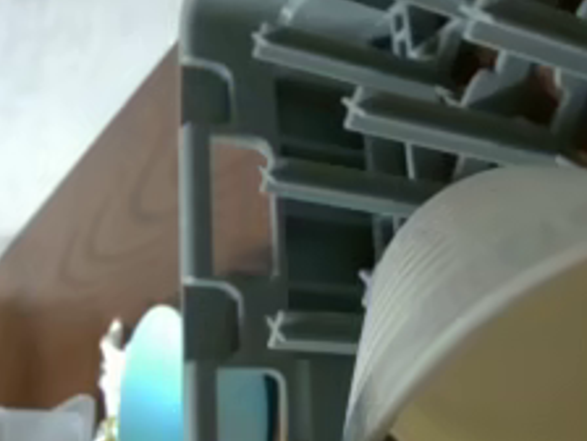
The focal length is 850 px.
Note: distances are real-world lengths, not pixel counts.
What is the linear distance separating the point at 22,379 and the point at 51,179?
22.1cm

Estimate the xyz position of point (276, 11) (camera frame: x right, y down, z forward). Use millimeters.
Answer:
(-7, -91, 370)

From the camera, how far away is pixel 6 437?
2.280ft

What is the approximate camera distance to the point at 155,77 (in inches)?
27.11

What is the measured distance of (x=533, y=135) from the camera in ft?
0.90

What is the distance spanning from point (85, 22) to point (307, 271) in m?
0.37

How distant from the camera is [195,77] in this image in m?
0.35

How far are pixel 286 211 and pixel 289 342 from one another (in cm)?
9.0

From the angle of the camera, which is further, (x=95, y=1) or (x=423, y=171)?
(x=95, y=1)

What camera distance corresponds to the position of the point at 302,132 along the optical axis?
0.37 m

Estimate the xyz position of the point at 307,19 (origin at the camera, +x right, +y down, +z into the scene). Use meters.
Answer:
(0.007, -0.088, 0.372)

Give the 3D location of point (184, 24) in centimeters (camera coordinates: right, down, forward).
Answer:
(-4.6, -8.3, 36.0)

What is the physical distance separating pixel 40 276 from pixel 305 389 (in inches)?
26.39

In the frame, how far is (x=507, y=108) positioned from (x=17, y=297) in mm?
827

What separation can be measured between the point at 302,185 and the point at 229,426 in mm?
90

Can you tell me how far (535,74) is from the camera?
0.31 m

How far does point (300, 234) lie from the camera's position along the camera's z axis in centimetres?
34.9

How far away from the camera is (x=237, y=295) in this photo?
32.5 centimetres

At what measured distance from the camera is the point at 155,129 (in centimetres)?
67.2
